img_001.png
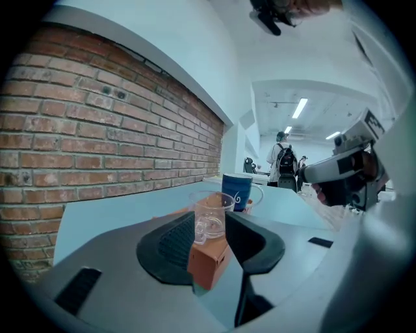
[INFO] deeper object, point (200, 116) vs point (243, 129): point (243, 129)
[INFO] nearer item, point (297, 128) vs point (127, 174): point (127, 174)
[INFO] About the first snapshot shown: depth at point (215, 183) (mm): 803
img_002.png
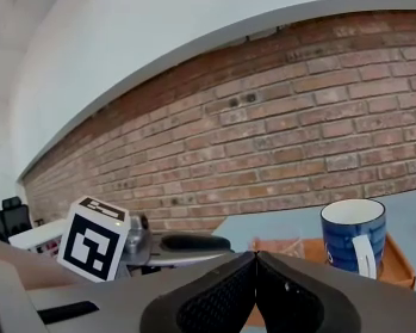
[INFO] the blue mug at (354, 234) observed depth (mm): 133
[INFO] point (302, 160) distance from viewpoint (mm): 558
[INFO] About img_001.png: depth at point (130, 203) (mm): 300
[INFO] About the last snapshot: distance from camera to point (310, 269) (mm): 76
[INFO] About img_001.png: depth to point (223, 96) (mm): 780
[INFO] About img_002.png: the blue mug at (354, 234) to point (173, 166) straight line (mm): 760
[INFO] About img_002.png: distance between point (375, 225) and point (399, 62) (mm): 654
